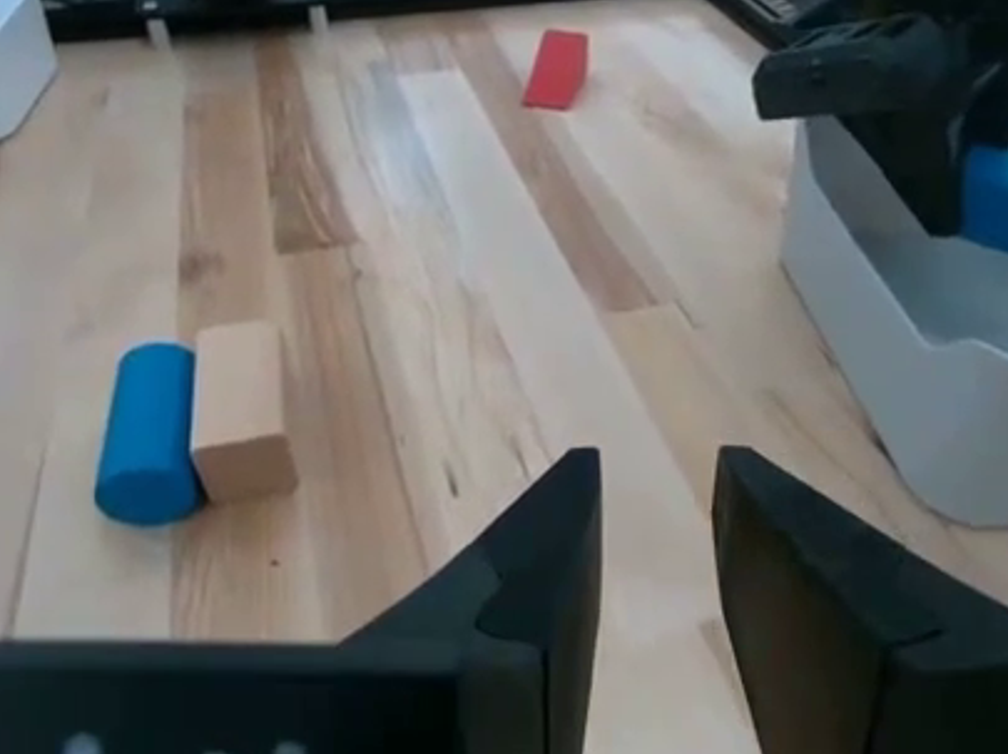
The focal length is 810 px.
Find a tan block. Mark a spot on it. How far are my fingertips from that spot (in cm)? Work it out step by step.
Where the fingertips would meet: pixel (662, 484), depth ≈ 10.9 cm
Tan block: pixel (242, 461), depth ≈ 26.7 cm
Ahead = object depth - fingertip depth = 26.7 - 10.9 = 15.8 cm
Right of the fingertips ≈ -12.4 cm
Down from the fingertips ≈ 2.0 cm
Straight-line distance = √(ahead² + right² + down²) = √(15.8² + (-12.4)² + 2.0²) = 20.2 cm
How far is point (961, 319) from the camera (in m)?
0.368
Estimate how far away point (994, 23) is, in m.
0.300
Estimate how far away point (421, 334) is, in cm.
34.7
